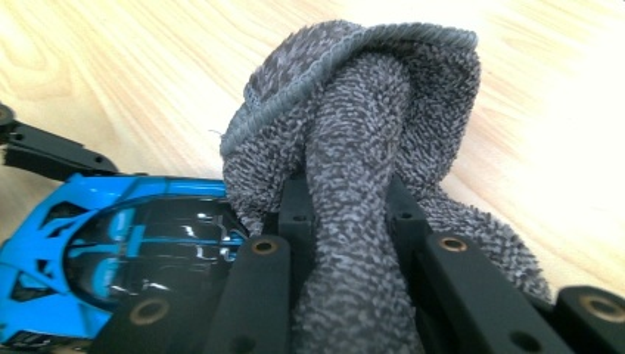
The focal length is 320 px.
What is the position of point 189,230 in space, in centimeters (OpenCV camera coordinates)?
(-4.4, 1.9, 11.4)

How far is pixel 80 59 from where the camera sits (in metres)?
0.199

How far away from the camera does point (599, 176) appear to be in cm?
16.8

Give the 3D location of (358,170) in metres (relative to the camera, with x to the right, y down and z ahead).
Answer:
(0.011, -0.001, 0.075)

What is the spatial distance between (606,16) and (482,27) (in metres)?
0.094

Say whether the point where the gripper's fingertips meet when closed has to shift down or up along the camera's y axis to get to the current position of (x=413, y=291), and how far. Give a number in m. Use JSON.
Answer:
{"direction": "down", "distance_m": 0.019}

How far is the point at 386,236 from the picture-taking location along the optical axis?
0.069 meters

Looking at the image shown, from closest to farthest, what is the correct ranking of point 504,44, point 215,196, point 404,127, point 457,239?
point 457,239 → point 404,127 → point 215,196 → point 504,44

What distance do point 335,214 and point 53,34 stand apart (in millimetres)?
247

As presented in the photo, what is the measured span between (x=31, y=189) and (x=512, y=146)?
9.79 inches

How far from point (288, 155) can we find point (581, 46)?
9.63 inches

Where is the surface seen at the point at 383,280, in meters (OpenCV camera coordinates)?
(0.014, 0.020, 0.061)

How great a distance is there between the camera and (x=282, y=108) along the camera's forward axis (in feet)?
0.271

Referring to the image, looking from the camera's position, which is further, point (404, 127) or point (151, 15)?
point (151, 15)

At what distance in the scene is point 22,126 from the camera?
12.8 cm

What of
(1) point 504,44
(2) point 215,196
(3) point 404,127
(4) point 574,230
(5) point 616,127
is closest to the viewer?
(3) point 404,127

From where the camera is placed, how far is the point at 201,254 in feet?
0.322

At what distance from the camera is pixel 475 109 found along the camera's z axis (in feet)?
0.613

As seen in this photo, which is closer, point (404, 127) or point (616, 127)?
point (404, 127)

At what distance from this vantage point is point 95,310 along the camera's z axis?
10.9cm

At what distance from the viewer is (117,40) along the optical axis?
0.208m

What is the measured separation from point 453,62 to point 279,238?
62mm

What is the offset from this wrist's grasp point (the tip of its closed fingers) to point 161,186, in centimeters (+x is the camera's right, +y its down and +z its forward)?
(-7.1, -0.2, 1.9)

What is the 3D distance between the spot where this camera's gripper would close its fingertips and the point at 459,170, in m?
0.088

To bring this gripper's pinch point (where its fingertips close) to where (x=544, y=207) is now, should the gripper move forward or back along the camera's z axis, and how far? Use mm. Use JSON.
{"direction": "forward", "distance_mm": 46}

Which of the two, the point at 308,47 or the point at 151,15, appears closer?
the point at 308,47

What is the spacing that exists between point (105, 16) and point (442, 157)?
24.3 cm
